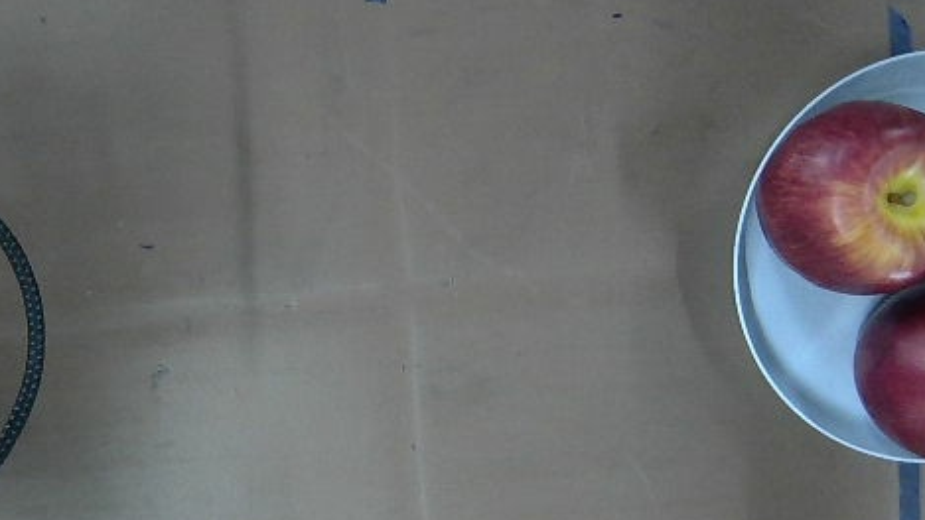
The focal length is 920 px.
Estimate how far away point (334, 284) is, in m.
0.426
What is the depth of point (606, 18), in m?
0.414
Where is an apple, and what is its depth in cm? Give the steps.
Pixel: (868, 192)
Endpoints: (836, 290), (897, 105)
Apparent size = sqrt((897 - 836)^2 + (290 - 105)^2) = 195 px
Real size ≈ 7.5 cm
Distance = focal length * real size / apparent size = 920 * 7.5 / 195 = 35.4 cm
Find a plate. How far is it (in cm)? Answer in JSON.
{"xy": [799, 325], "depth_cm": 41.6}
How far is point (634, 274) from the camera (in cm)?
42.4
